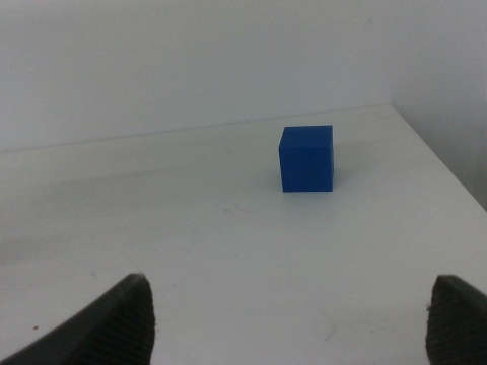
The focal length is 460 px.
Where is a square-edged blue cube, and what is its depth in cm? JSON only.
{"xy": [306, 141], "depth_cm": 43.6}
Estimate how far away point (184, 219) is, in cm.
43.7
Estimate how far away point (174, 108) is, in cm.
62.4
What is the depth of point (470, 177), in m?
0.708
